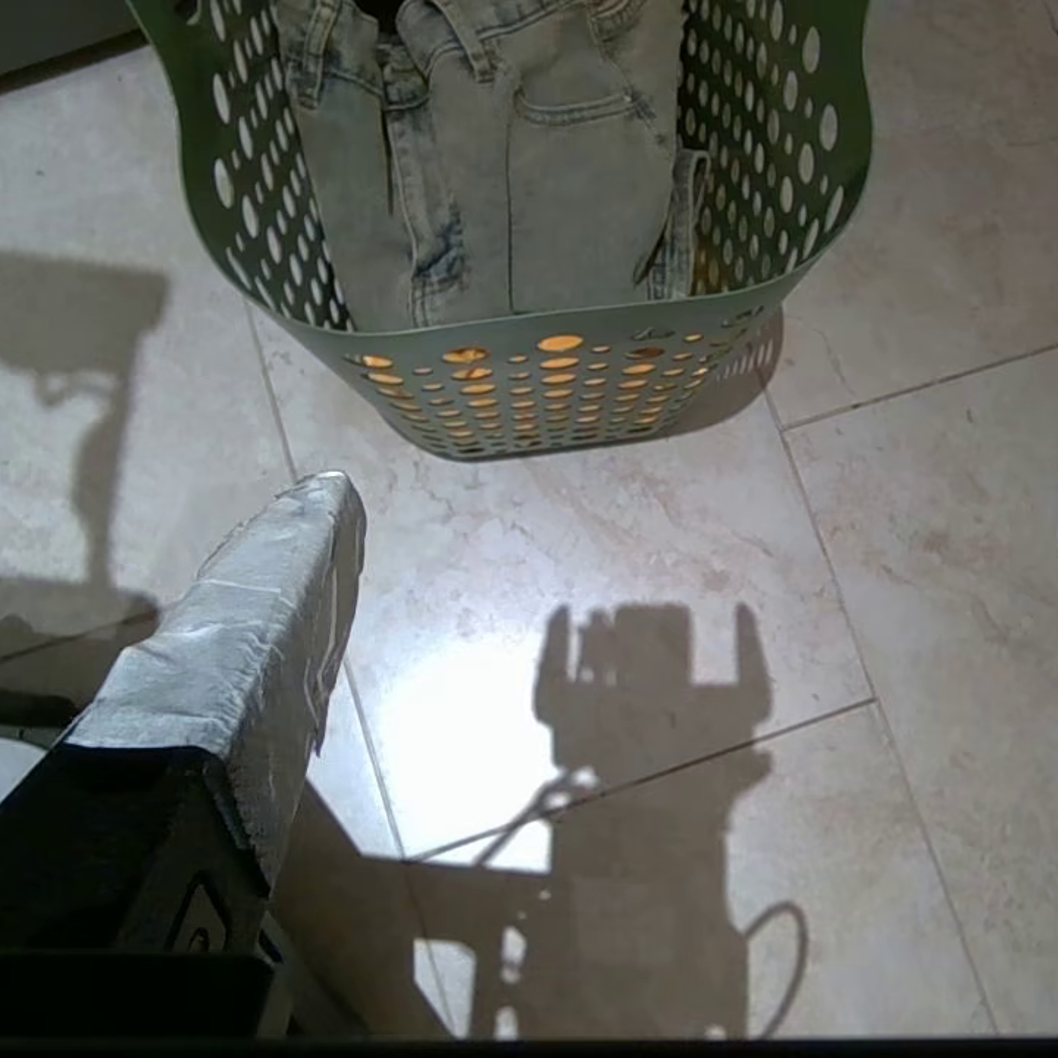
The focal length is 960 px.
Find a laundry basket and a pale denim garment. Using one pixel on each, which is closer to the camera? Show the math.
Laundry basket: pixel (584, 376), depth ≈ 47.3 cm
Pale denim garment: pixel (506, 174), depth ≈ 56.1 cm
Compare the depths: 47.3 < 56.1
Closer: laundry basket
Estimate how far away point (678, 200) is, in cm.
61.5
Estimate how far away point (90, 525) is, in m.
0.652
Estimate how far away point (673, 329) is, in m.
0.415
